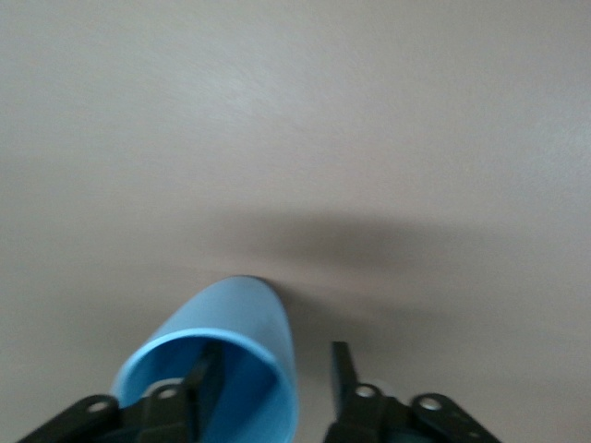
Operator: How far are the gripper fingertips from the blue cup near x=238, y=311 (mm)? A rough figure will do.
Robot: 30 mm.
